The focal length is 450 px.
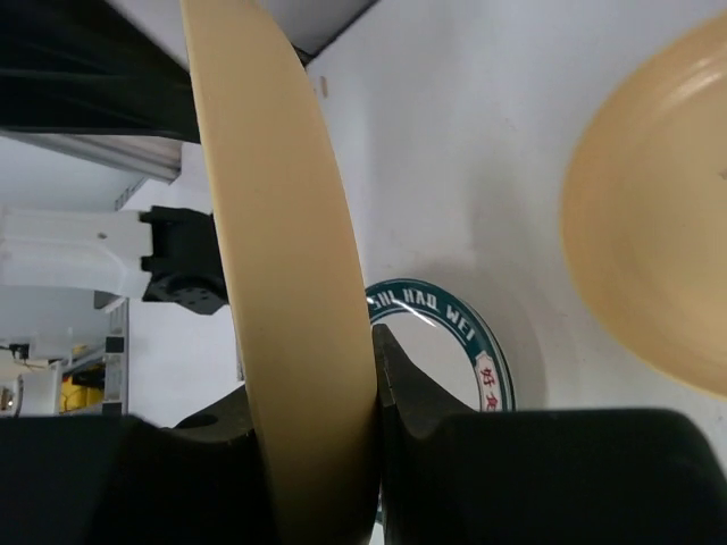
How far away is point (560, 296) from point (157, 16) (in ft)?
1.783

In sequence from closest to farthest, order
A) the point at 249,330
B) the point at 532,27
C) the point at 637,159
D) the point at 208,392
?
the point at 249,330, the point at 637,159, the point at 532,27, the point at 208,392

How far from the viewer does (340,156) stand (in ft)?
1.498

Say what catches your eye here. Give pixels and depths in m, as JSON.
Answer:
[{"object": "orange-yellow plate", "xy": [278, 261], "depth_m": 0.075}]

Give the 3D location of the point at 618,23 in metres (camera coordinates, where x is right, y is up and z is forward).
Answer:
(0.161, 0.161, 0.283)

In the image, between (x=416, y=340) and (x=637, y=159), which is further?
(x=416, y=340)

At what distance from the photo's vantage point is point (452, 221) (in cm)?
35.0

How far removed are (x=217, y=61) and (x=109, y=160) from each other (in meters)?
0.691

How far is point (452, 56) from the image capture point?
37.3 cm

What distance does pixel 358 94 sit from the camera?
45.0cm

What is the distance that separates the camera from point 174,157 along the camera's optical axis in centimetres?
71.6

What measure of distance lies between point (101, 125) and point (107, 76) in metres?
0.024

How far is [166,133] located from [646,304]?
249 mm

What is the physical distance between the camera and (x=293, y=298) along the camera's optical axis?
7.6 centimetres

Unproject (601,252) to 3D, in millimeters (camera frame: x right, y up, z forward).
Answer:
(138, 14, 262)

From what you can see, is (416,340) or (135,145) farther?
(135,145)

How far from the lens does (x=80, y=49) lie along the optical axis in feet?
0.369

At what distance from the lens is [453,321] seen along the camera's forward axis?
0.311 m
